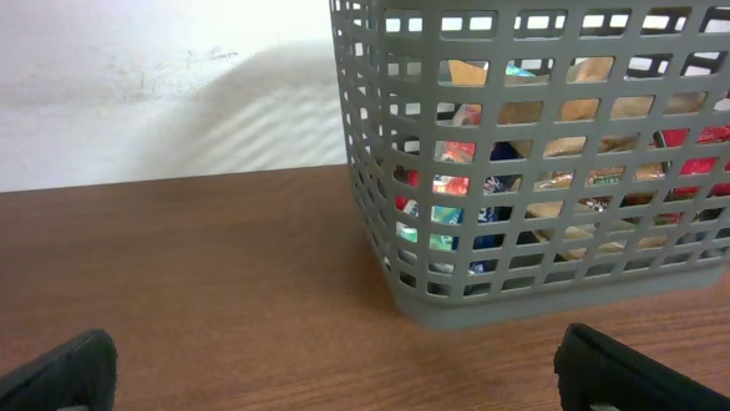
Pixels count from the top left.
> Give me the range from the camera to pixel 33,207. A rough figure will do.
It's about 0.51 m away.
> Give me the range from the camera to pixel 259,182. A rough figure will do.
It's about 0.58 m away.
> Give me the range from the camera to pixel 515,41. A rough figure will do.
It's about 0.20 m away.
